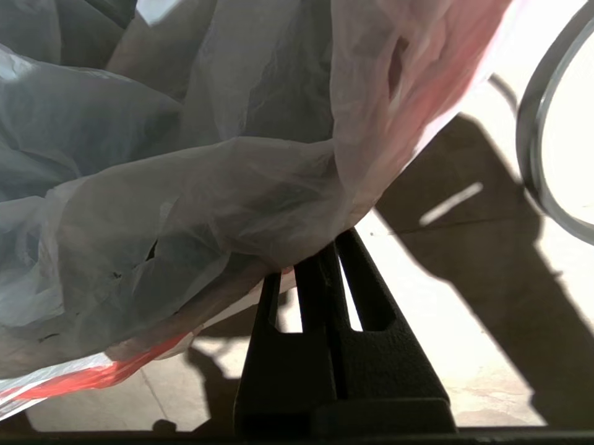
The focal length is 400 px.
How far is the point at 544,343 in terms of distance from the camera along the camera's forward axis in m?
0.46

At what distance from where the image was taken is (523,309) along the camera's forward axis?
43.5 cm

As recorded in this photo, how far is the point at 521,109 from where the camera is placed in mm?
338

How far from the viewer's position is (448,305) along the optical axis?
43.6 cm

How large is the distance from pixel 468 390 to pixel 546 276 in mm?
178

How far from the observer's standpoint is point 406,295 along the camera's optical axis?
0.43 meters

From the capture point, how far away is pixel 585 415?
510 mm

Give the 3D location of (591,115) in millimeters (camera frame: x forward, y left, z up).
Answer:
(340, -244, 89)

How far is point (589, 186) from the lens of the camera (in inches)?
14.50

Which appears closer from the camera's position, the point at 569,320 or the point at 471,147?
the point at 471,147

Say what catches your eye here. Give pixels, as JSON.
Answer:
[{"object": "film", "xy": [99, 185]}]

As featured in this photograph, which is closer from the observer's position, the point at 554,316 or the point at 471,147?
the point at 471,147

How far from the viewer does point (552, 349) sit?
46.0 cm

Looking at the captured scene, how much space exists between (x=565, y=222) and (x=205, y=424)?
1.634ft

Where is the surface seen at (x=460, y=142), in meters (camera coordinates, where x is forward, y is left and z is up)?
(0.353, -0.142, 0.070)

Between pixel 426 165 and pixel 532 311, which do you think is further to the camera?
pixel 532 311

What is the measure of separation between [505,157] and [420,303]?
0.17 m

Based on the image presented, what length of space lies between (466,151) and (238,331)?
31.0cm
